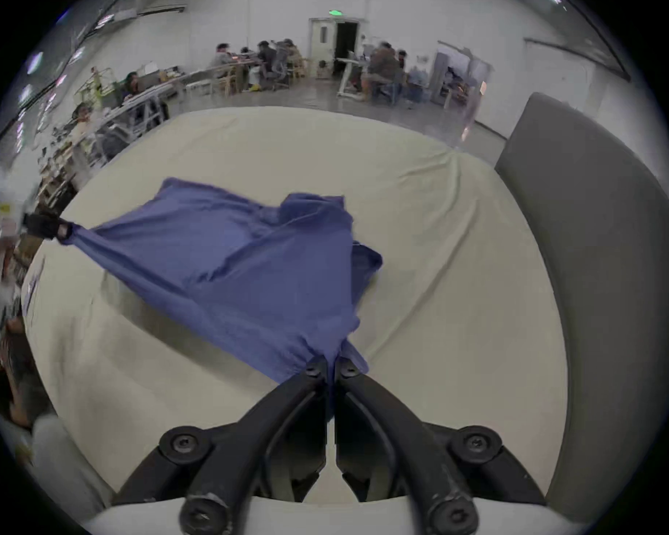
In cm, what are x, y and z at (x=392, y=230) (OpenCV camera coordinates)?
(11.4, -7.3, 39.5)

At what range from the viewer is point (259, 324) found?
0.18 metres

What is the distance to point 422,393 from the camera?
23.5 cm

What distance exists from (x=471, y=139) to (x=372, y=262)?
438.9 cm

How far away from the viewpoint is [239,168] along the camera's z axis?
1.532ft

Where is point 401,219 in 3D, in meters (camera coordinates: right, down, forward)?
(0.142, -0.101, 0.417)

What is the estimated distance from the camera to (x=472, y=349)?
27.4 cm

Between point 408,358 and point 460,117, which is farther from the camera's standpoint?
point 460,117

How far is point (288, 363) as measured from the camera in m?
0.16

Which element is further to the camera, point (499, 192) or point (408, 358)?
point (499, 192)

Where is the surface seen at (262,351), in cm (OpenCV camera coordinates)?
(-6.5, 7.6, 17.0)

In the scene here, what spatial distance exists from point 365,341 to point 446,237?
296 mm

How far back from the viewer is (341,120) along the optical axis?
0.74 metres

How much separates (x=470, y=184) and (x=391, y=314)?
597 millimetres

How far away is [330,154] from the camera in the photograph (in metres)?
0.54

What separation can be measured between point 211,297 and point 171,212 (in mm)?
302

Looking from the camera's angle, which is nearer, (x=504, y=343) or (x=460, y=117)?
(x=504, y=343)

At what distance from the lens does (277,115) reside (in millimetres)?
736

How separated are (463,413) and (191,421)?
0.38 m

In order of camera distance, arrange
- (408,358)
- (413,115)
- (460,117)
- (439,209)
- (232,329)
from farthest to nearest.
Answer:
(460,117) > (413,115) > (439,209) > (408,358) > (232,329)

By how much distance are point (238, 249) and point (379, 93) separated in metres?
4.65

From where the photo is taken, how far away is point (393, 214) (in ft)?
1.38

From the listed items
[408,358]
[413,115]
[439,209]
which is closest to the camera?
[408,358]
